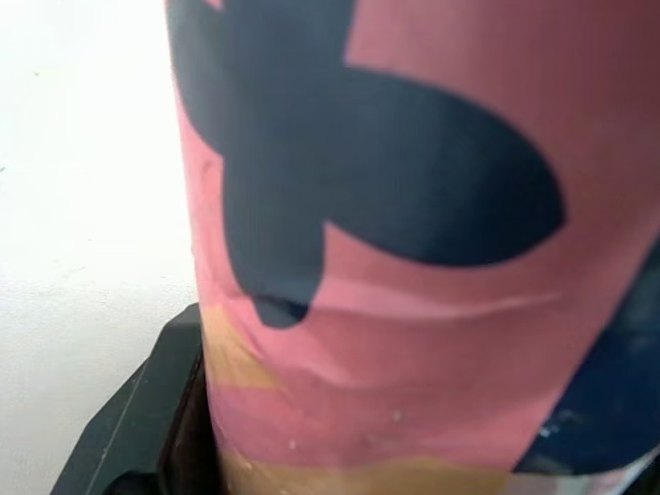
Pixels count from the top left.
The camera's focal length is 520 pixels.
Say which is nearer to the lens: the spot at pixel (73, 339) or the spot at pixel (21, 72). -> That would be the spot at pixel (73, 339).
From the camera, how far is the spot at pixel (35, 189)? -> It's 12.4 cm away.
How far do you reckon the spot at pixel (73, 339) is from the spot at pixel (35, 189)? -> ~3.8 cm
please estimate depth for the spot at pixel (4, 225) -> Somewhere near 12.0 cm.
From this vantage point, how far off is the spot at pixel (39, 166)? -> The depth is 12.7 cm.
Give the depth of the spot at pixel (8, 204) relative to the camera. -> 12.2 cm.
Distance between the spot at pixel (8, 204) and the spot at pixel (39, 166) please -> Roughly 1.1 cm.
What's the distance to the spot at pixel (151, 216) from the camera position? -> About 12.3 cm from the camera.
